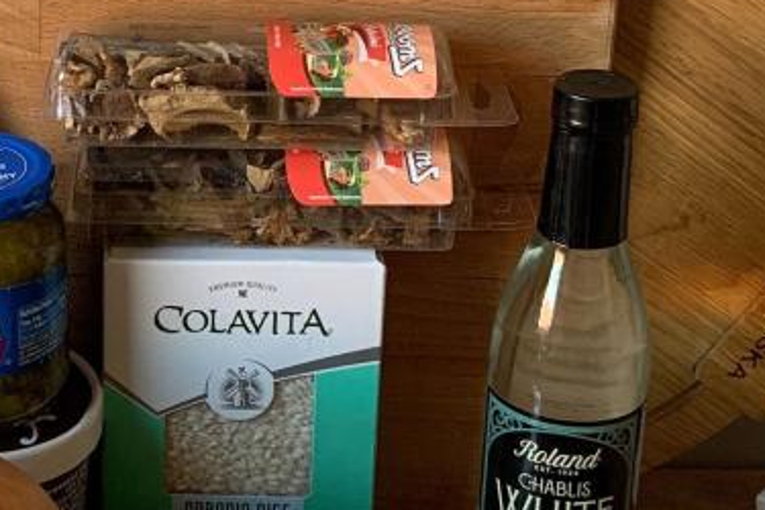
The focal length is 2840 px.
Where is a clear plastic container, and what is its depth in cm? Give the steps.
Position in the image: (292, 194)
Edges: (76, 186), (533, 202)
Size in pixels = √((533 − 76)² + (202 − 186)²) = 457 px
True size ≈ 18.6 cm
Depth = focal length × true size ÷ size in pixels = 2840 × 18.6 ÷ 457 = 115.6 cm
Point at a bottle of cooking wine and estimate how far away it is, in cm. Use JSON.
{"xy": [568, 368], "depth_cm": 115.5}
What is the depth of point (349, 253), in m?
1.15
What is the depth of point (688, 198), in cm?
121.5
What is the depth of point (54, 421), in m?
1.16
